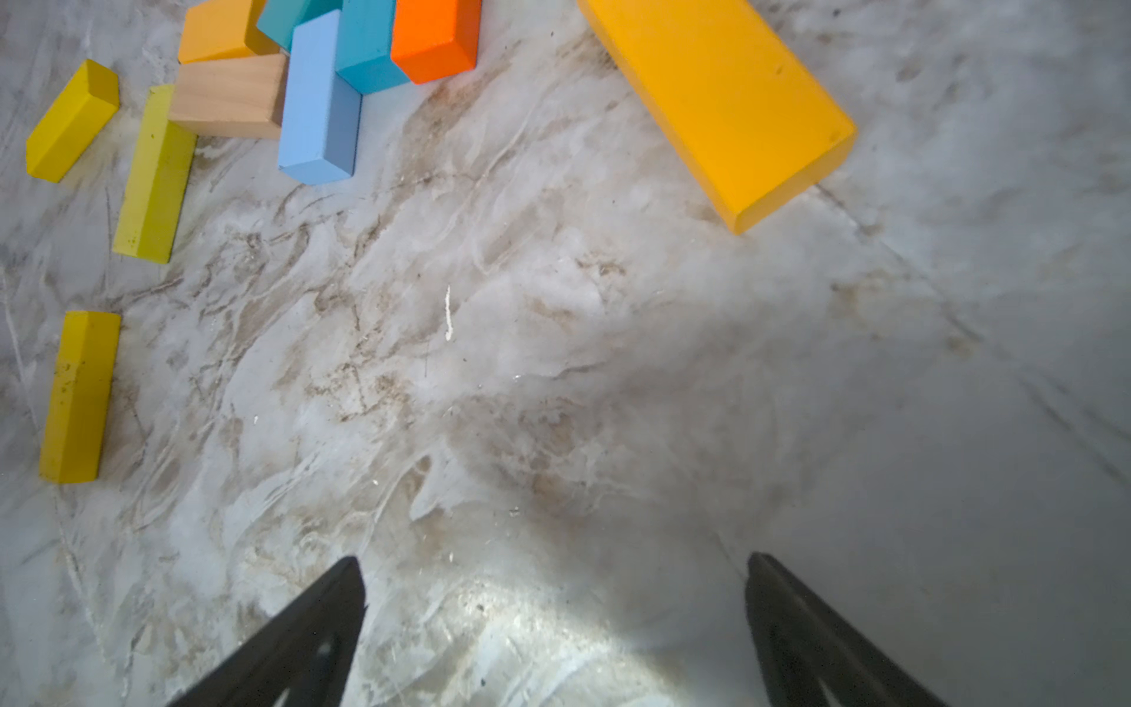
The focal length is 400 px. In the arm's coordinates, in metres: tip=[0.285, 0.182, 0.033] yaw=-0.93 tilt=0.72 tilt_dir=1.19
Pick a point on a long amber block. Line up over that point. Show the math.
Long amber block: pixel (723, 103)
Spot straight below the gripper: (590, 550)
Error right in the image ≈ 0.042 m
Error up in the image ≈ 0.108 m
Image right, in the arm's axes = (cos(yaw), sin(yaw)) = (cos(-0.93), sin(-0.93)) = (0.598, -0.802)
Image up, in the arm's axes = (-sin(yaw), cos(yaw)) = (0.802, 0.598)
Move = error right × image right + error up × image up = 0.042 × (0.598, -0.802) + 0.108 × (0.802, 0.598) = (0.112, 0.031) m
Goal = tip + move = (0.285, 0.182) + (0.112, 0.031) = (0.397, 0.213) m
Length of the move = √(0.112² + 0.031²) = 0.116 m
Lined up already (within 0.02 m)? 0.116 ≥ 0.02, so no
